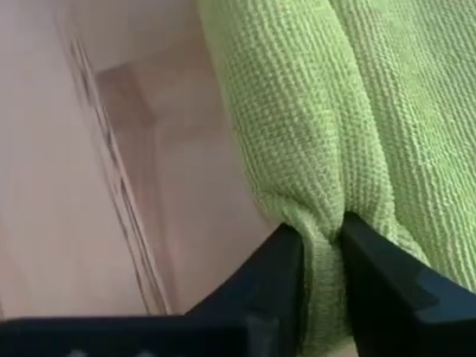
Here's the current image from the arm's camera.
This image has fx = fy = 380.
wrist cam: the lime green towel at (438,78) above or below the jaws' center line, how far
39 mm up in the wrist view.

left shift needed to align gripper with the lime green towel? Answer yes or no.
no

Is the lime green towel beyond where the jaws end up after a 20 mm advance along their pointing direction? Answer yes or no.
yes

